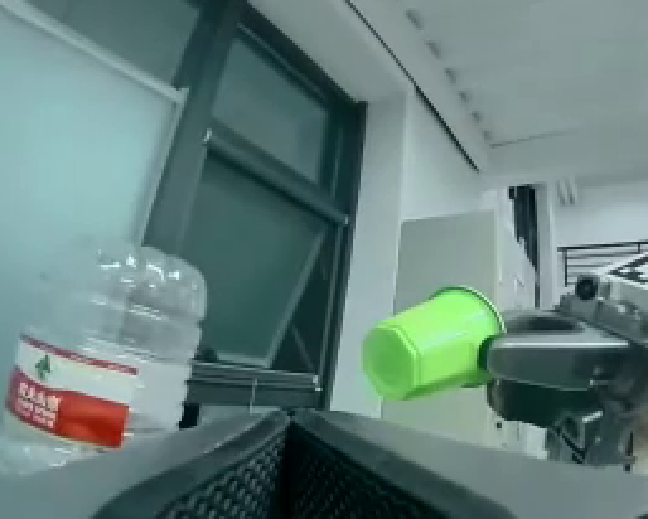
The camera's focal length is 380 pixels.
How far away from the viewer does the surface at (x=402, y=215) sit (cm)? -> 174 centimetres.
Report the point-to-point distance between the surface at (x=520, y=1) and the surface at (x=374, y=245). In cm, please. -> 140 centimetres.
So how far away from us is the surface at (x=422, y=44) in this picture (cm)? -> 191 centimetres.
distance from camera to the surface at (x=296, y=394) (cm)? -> 153 centimetres.
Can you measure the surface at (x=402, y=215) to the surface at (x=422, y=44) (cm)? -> 101 centimetres.
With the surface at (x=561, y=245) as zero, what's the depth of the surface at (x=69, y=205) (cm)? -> -705 centimetres.
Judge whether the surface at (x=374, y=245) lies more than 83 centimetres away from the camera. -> Yes.
